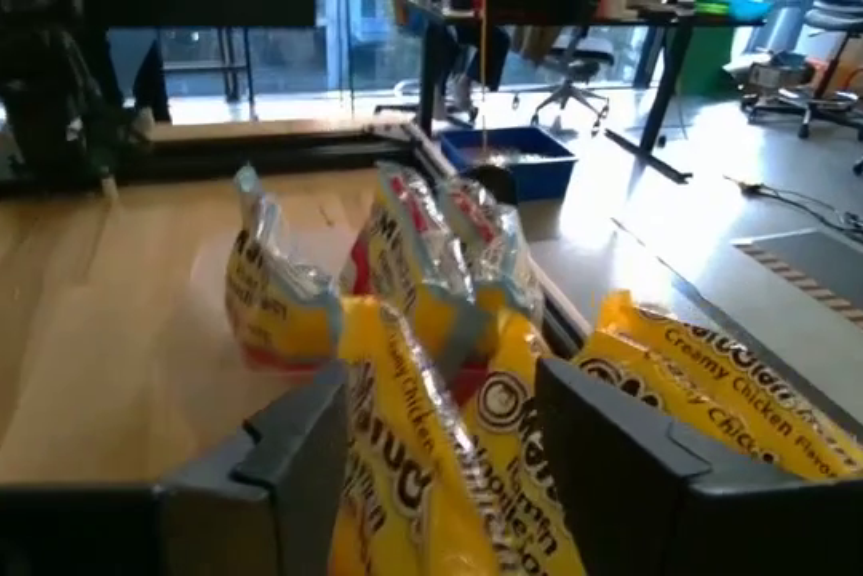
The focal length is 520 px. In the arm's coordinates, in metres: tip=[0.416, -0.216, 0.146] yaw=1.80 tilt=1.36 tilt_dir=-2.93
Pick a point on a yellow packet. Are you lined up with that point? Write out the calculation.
Yellow packet: pixel (822, 453)
Where the gripper would land if it went straight down: (431, 495)
Offset right in the picture ≈ 0.119 m
Offset up in the picture ≈ 0.022 m
Picture right, in the arm's axes = (cos(yaw), sin(yaw)) = (cos(1.80), sin(1.80)) = (-0.227, 0.974)
Picture up, in the arm's axes = (-sin(yaw), cos(yaw)) = (-0.974, -0.227)
Move = offset right * picture right + offset up * picture up = 0.119 * (-0.227, 0.974) + 0.022 * (-0.974, -0.227) = (-0.048, 0.111) m
Target = tip + move = (0.416, -0.216) + (-0.048, 0.111) = (0.368, -0.105) m
Length of the move = sqrt((-0.048)^2 + 0.111^2) = 0.121 m
Lined up (within 0.02 m)? 0.121 >= 0.02, so no
